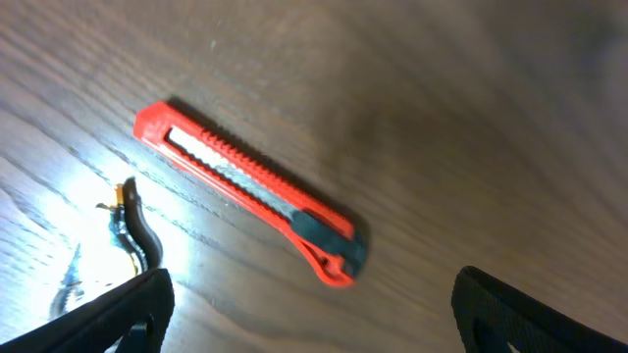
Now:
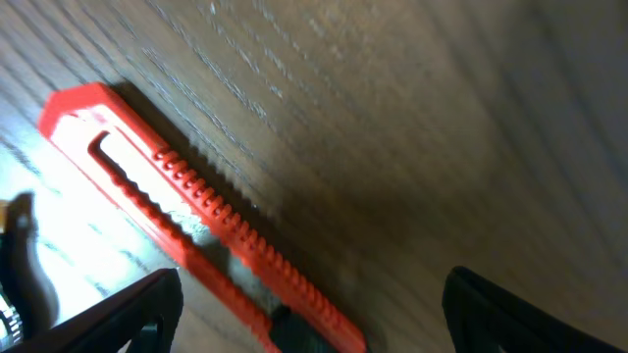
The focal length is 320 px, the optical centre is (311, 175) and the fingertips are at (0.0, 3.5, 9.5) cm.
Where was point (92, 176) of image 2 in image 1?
[168, 155]
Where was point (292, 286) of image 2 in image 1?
[297, 196]
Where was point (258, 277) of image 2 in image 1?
[275, 194]
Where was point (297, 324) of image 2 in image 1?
[305, 217]
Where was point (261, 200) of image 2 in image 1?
[266, 149]
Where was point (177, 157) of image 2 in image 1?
[212, 133]
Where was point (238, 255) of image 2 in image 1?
[261, 183]
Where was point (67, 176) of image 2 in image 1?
[150, 161]
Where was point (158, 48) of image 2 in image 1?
[187, 74]
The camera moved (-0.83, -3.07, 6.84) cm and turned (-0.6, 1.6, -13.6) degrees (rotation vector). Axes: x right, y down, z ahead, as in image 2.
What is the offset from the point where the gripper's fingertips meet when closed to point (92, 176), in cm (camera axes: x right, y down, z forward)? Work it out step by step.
In image 1: (168, 155)
Lens distortion: small
Without the rotation = (168, 155) rotated by (0.6, -1.6, 13.6) degrees = (166, 117)
Disparity in x = 166 - 92 = 74 px
Pixels from centre = 166 - 311 = -145 px
Depth = (focal length * move right - pixels from centre * move ahead) / disparity = (320 * (-0.83) - (-145) * 6.84) / 74 = (-265.6 - (-991.8)) / 74 = 726.2 / 74 = 9.8 cm
Right of the camera = (x - centre x) * depth / focal length = (92 - 311) * 9.8 / 320 = -6.7 cm
Down from the camera = (y - centre y) * depth / focal length = (176 - 175) * 9.8 / 320 = 0.0 cm
Offset = (right, down, depth) - fingertips = (-6.7, 0.0, 9.8) - (0.0, 3.5, 9.5) = (-6.7, -3.5, 0.3) cm
Between the fingers? no
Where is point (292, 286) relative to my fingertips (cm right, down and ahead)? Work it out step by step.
In image 1: (297, 196)
Lens distortion: small
Without the rotation = (297, 196) rotated by (0.6, -1.6, 13.6) degrees = (284, 188)
Disparity in y = 188 - 286 = -98 px
Pixels from centre = 188 - 175 = 13 px
Depth = (focal length * move down - pixels from centre * move ahead) / disparity = (320 * (-3.07) - 13 * 6.84) / (-98) = (-982.4 - 88.92) / (-98) = -1071.32 / (-98) = 10.9 cm
Right of the camera = (x - centre x) * depth / focal length = (292 - 311) * 10.9 / 320 = -0.6 cm
Down from the camera = (y - centre y) * depth / focal length = (286 - 175) * 10.9 / 320 = 3.8 cm
Offset = (right, down, depth) - fingertips = (-0.6, 3.8, 10.9) - (0.0, 3.5, 9.5) = (-0.6, 0.3, 1.4) cm
Between the fingers? maybe
